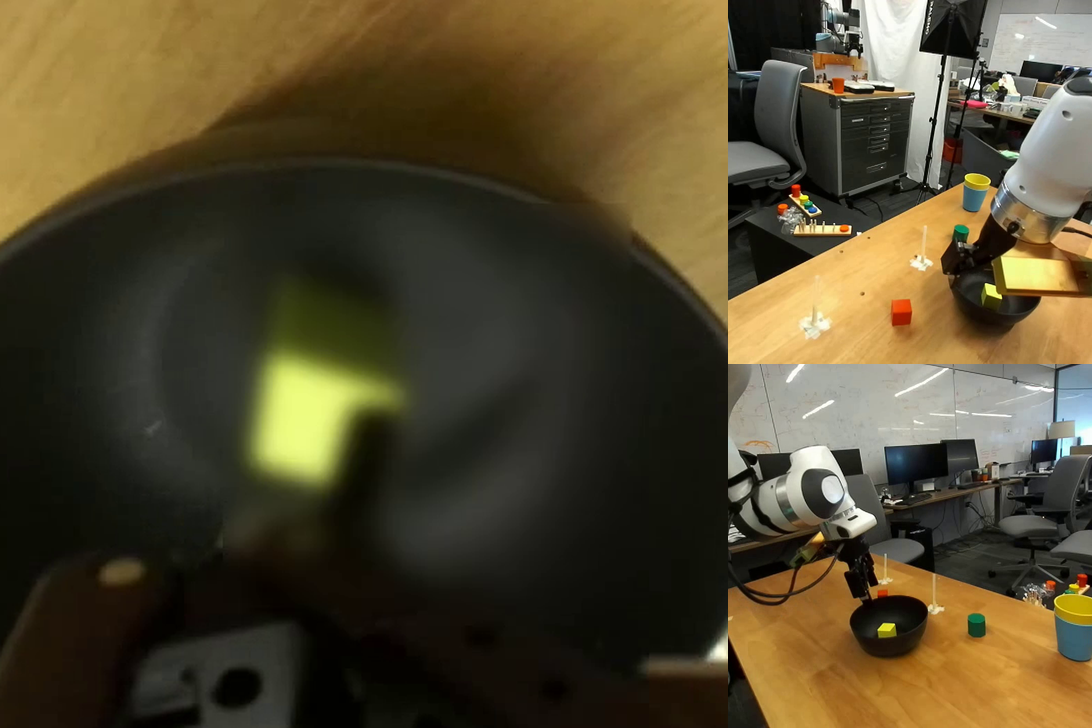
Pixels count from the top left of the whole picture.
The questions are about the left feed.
> For this image, determine the depth of the yellow block at (313, 392). Use a full sentence.
The distance between the lens and the yellow block at (313, 392) is 9.8 inches.
> please estimate depth for pixel (66, 321)
Use a full sentence.
The depth of pixel (66, 321) is 8.6 inches.
> Which one is more in the foreground, pixel (603, 179) or pixel (463, 700)? Use a full sentence.
For pixel (603, 179) versus pixel (463, 700), closer to the camera is pixel (463, 700).
> distance from camera to pixel (200, 483)? Use a full sentence.
The range from the camera to pixel (200, 483) is 10.3 inches.
